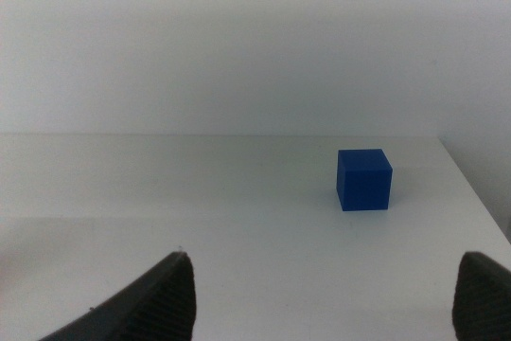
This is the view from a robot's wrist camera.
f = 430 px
<question>Relative to the gripper, is the blue cube on the left?</question>
<answer>no</answer>
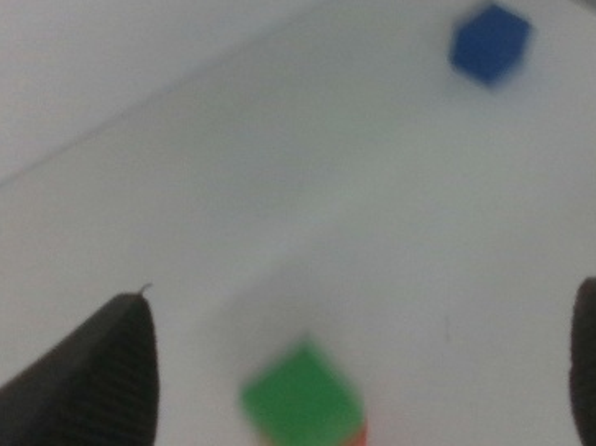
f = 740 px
<question>Relative to the gripper, is the green cube on the left?</question>
<answer>yes</answer>
